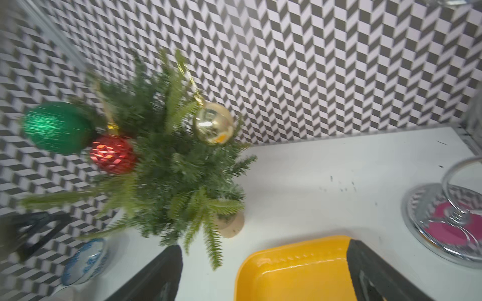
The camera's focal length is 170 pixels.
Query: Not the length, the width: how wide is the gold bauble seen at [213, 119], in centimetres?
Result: 5.5
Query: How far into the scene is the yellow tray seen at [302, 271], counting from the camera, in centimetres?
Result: 33.9
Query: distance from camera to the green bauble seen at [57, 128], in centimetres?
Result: 19.2
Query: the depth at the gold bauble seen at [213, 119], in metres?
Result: 0.227
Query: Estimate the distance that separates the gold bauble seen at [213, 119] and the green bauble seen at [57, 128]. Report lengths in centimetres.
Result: 17.5
